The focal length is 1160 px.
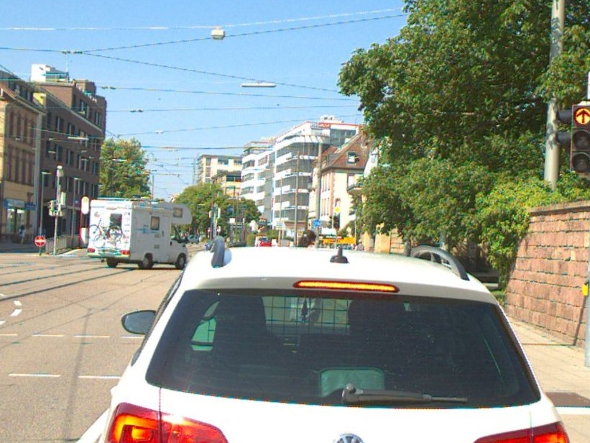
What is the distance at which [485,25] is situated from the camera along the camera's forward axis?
80.9 ft

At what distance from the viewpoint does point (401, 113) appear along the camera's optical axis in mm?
27885

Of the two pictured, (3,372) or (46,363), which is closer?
(3,372)

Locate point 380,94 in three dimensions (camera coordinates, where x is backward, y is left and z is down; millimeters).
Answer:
(-28026, -2071, -2912)

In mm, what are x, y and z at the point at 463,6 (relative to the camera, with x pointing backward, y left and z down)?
(-23059, -3340, -4073)

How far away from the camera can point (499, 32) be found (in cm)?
2402

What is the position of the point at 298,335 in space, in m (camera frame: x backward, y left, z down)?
(-3.74, -0.01, 0.35)

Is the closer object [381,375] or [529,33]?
[381,375]

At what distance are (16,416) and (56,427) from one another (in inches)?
31.2

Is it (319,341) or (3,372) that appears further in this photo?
(3,372)

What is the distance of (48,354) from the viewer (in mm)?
14219

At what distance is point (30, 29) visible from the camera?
42.2 metres

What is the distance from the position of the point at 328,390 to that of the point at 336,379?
0.33 ft

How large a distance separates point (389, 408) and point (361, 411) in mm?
93

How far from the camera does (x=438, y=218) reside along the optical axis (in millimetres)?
39996

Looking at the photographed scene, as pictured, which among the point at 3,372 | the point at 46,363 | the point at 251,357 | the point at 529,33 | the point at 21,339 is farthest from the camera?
the point at 529,33

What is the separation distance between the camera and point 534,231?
21.0m

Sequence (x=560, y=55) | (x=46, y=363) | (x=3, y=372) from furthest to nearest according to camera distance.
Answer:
(x=560, y=55) > (x=46, y=363) > (x=3, y=372)

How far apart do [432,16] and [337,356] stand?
22.4 meters

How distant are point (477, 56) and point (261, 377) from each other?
67.4 ft

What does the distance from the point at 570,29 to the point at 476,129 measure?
3.80 metres

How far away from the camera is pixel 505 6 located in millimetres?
24873

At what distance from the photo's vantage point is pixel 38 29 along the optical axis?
138 ft
